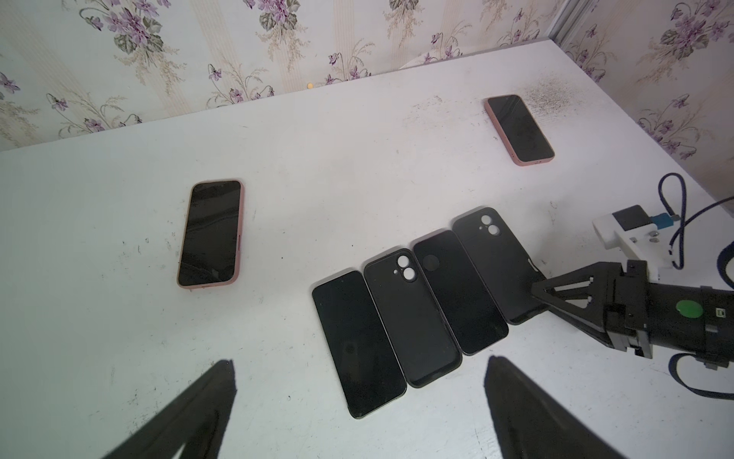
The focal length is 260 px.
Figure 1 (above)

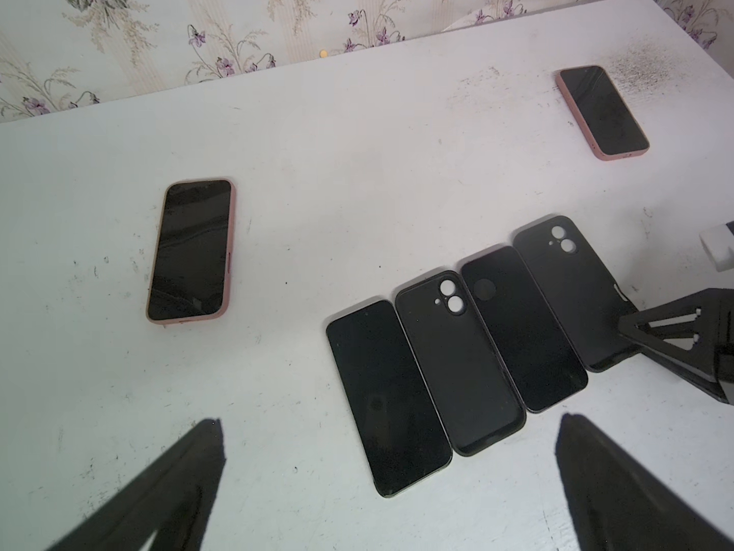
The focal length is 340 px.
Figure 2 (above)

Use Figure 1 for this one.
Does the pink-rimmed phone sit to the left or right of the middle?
Left.

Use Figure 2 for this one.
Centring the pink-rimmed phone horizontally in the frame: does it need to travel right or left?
Right.

